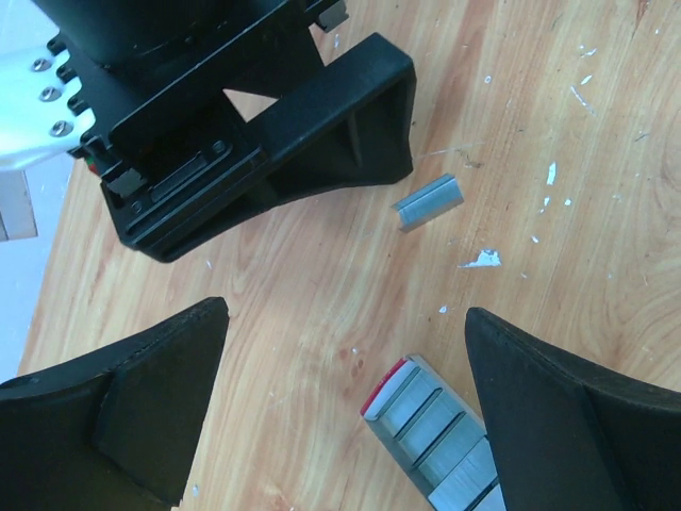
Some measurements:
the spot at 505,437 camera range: 11.0 centimetres
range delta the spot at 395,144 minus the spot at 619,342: 2.9 centimetres
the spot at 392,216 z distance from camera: 20.5 centimetres
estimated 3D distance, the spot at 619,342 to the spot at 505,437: 6.4 centimetres
